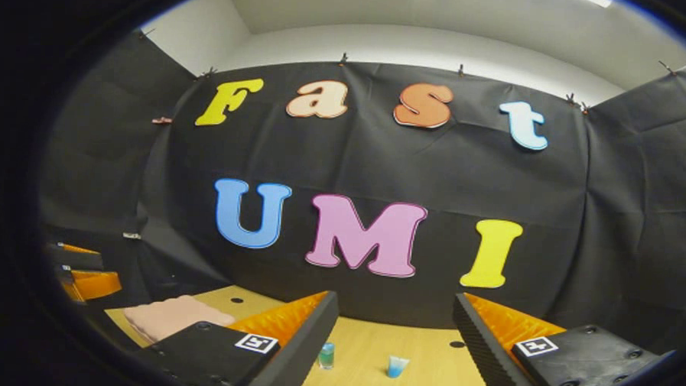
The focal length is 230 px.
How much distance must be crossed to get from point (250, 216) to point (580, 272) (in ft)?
4.546

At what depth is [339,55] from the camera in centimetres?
98.0

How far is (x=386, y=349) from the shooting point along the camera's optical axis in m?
0.592

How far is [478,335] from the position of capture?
0.074m

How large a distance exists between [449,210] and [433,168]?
168mm

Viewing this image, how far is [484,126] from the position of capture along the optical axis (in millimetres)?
689

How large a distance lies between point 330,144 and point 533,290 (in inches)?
39.60

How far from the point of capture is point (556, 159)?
1.932 ft

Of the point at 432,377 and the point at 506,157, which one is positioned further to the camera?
the point at 506,157

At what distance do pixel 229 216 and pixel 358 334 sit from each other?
72.8 centimetres

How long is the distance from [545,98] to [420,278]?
103.8cm

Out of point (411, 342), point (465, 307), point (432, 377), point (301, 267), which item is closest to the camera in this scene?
point (465, 307)

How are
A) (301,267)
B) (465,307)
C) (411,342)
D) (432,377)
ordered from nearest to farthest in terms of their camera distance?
(465,307), (432,377), (411,342), (301,267)

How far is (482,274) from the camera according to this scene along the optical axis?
2.106ft

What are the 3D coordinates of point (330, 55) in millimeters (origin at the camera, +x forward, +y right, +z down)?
(991, -123, -824)

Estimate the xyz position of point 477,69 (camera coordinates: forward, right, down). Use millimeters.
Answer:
(761, 549, -671)

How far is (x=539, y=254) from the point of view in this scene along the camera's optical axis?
0.580m

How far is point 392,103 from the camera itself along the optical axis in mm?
794

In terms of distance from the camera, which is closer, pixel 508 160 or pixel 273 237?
pixel 508 160

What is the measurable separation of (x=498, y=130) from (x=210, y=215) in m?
1.203

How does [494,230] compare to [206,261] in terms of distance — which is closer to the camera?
[494,230]

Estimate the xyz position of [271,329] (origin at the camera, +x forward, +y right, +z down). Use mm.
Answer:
(88, -40, 71)

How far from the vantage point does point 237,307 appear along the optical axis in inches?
31.75
